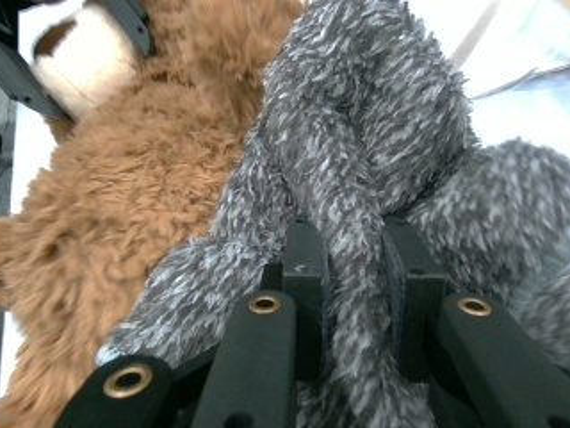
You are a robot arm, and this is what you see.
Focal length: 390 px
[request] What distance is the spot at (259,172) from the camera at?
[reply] 11 cm
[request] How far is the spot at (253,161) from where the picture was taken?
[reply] 11 cm
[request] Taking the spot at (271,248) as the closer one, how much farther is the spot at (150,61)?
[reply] 11 cm
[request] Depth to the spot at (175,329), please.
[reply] 8 cm
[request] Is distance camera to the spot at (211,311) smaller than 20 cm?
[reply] yes
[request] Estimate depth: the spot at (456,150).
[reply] 9 cm
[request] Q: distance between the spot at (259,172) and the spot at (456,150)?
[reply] 5 cm
